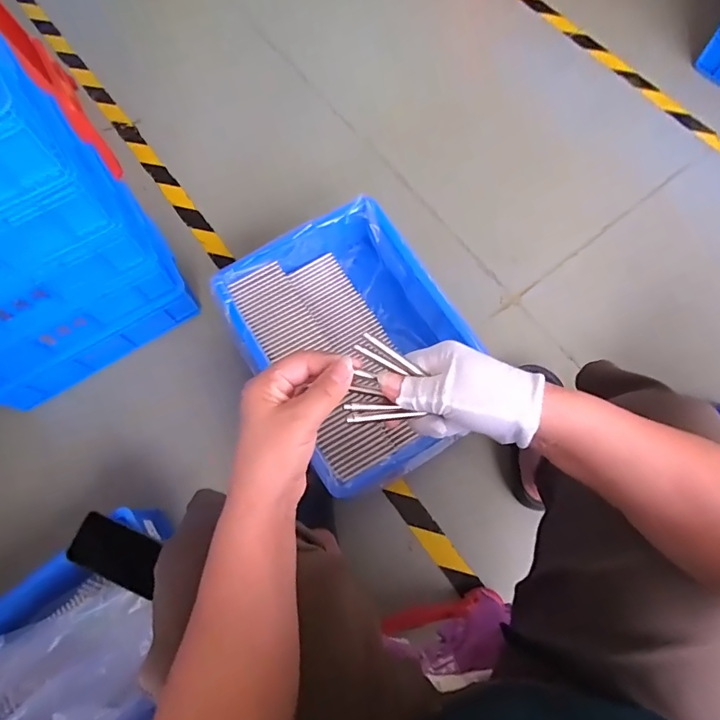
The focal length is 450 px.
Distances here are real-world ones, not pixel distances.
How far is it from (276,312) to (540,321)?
1.724 ft

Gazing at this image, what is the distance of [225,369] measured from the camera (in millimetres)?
1009

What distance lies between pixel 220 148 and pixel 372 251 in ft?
1.748

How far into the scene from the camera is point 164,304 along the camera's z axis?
0.843 metres

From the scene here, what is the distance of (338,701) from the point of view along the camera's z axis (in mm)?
360

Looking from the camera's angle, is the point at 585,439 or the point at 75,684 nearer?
the point at 585,439

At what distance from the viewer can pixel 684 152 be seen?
3.315 ft

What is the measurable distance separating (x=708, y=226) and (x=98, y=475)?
4.513 ft

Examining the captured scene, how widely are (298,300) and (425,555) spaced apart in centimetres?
48.4

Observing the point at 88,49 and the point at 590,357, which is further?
the point at 88,49

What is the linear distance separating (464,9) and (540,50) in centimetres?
21.8

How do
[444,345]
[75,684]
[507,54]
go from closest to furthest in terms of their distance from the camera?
[444,345], [75,684], [507,54]

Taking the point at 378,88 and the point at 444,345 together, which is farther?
the point at 378,88

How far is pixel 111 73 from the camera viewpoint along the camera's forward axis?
106.0cm

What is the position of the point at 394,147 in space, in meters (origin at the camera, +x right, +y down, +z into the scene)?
(0.079, -0.481, 1.022)

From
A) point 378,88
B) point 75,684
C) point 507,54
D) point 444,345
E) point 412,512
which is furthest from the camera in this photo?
point 507,54

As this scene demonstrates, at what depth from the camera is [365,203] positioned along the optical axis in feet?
2.469

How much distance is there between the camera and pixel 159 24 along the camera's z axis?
992mm

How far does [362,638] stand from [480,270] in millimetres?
725

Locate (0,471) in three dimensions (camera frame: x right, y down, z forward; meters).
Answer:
(-0.923, 0.287, 1.164)

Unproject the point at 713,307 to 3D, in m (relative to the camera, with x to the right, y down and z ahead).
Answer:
(0.838, -0.125, 1.073)

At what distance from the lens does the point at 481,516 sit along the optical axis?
83.1 cm

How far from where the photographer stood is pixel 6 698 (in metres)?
0.650
